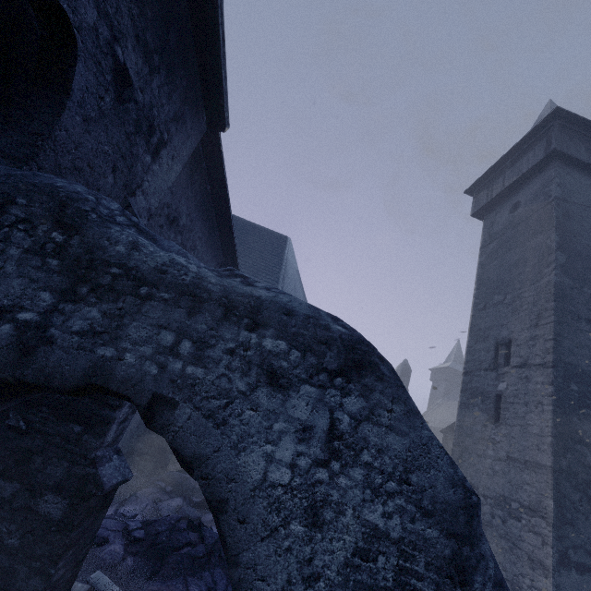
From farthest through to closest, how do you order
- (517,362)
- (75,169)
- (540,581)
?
(517,362)
(540,581)
(75,169)

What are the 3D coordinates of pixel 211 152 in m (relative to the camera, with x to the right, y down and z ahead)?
(-1.69, -2.85, 5.91)

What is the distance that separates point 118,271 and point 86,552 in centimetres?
313

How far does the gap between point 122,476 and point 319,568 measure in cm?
264

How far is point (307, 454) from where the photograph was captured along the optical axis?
166 centimetres

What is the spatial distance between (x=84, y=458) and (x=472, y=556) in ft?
10.6

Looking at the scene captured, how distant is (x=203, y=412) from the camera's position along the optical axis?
5.56 feet

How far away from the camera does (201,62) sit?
161 inches

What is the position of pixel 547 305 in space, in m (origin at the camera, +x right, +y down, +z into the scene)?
(6.91, 0.27, 8.11)

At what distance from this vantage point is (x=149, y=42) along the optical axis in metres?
3.16

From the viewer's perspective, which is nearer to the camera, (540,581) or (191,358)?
(191,358)

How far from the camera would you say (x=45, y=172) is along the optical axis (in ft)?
8.46

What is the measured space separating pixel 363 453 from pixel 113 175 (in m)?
3.76

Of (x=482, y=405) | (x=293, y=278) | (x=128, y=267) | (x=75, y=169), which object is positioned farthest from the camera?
(x=293, y=278)

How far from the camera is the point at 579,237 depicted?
29.1 feet

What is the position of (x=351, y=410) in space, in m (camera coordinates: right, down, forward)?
(0.33, 0.68, 1.76)

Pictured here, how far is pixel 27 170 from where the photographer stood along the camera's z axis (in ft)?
7.90

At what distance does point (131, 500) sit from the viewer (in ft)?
21.9

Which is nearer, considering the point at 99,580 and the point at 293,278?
the point at 99,580

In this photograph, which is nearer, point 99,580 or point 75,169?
point 75,169

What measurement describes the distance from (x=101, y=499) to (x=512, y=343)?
10.2m

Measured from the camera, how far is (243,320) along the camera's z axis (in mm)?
1931

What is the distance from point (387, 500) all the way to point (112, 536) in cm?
568
